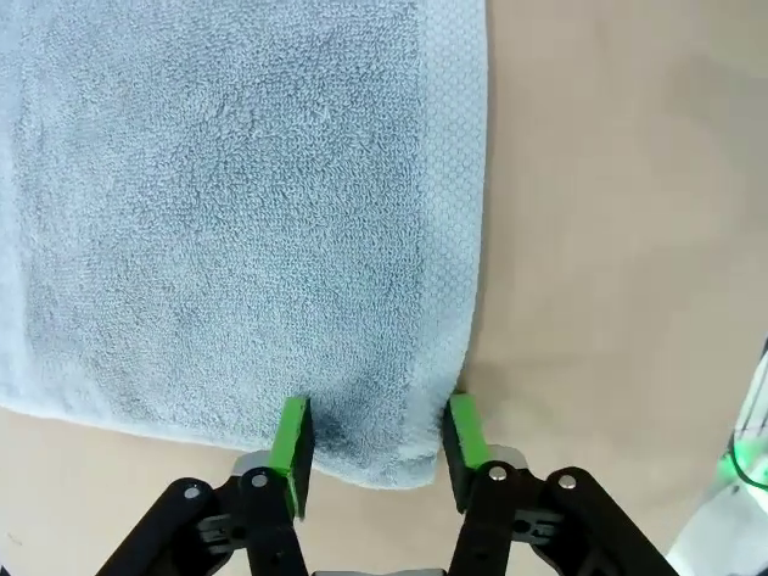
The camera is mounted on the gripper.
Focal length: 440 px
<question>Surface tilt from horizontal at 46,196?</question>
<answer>~0°</answer>
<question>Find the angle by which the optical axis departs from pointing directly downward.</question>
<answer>~20°</answer>
